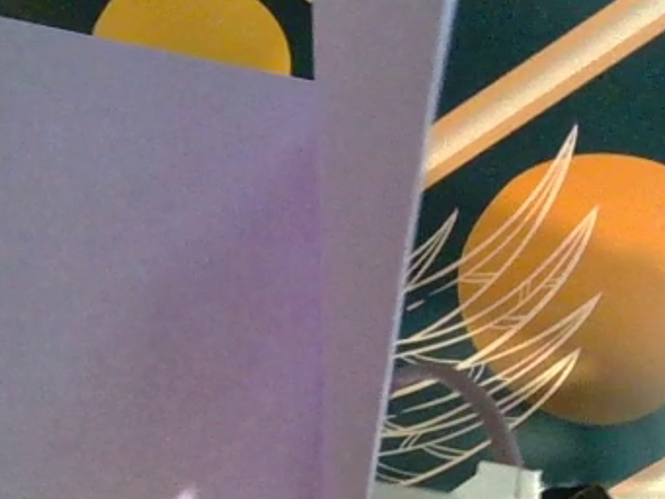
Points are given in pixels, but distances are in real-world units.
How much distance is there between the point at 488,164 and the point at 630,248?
0.431 ft

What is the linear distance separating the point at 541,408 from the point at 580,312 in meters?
0.088

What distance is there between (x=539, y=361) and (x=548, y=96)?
216 mm

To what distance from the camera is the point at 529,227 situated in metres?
0.636

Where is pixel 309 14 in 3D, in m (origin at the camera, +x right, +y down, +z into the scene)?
(-0.020, -0.198, 0.672)

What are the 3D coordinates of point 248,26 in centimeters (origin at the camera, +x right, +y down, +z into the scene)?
(-7.2, -19.0, 67.6)

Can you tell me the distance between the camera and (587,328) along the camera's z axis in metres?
0.636

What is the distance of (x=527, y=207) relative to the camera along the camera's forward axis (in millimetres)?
634

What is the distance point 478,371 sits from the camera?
654mm

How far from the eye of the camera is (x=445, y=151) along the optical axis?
25.14 inches

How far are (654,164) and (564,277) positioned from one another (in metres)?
0.110

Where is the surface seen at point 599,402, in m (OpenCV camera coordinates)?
(0.224, 0.128, 0.641)

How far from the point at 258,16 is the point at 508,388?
1.255 feet

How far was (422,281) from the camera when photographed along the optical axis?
654 millimetres

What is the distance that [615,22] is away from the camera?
0.605 m

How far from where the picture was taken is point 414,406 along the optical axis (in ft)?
2.194

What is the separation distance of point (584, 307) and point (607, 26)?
8.62 inches

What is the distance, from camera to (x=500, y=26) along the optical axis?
0.619 m
